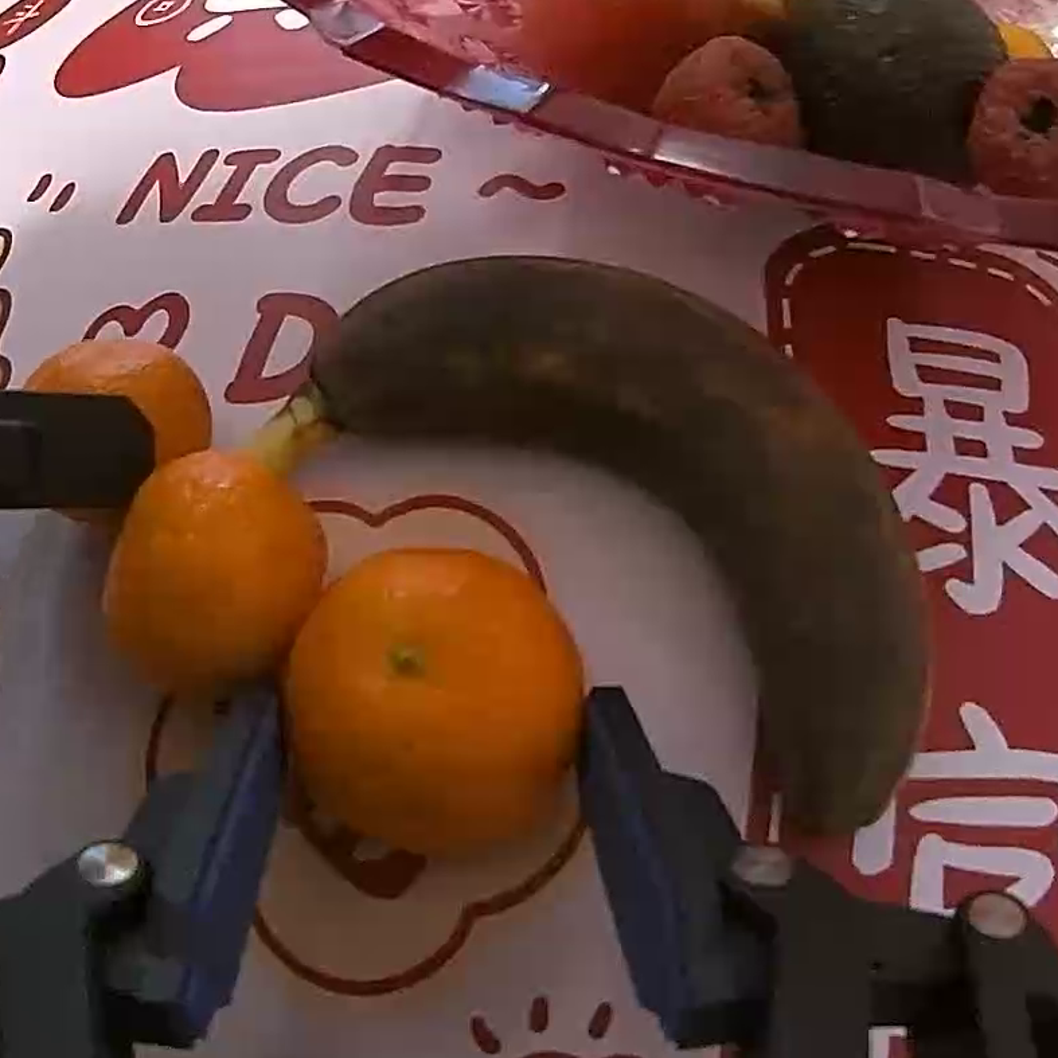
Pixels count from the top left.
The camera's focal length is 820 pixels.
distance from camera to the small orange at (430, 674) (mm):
105
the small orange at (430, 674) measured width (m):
0.04
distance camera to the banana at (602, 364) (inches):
5
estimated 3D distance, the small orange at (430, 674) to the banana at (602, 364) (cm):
6
